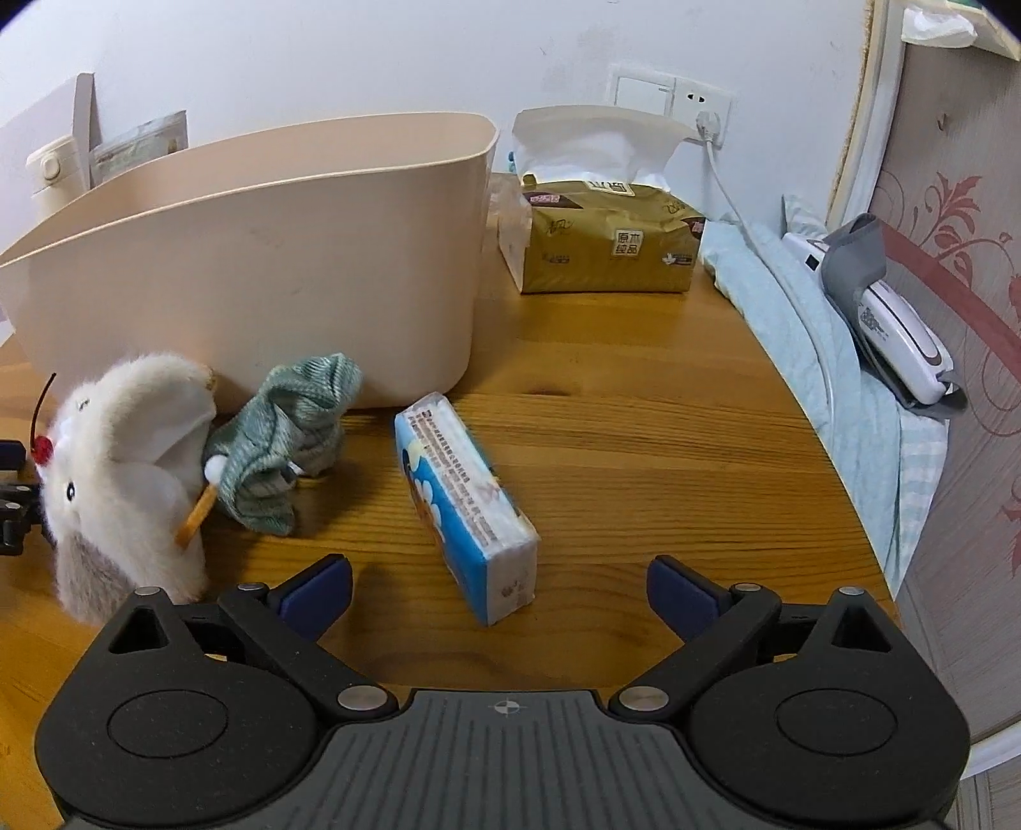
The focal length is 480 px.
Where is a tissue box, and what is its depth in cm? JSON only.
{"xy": [487, 543], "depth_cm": 12.6}
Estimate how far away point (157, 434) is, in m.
0.136
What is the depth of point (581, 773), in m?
0.044
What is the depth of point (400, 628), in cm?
15.4
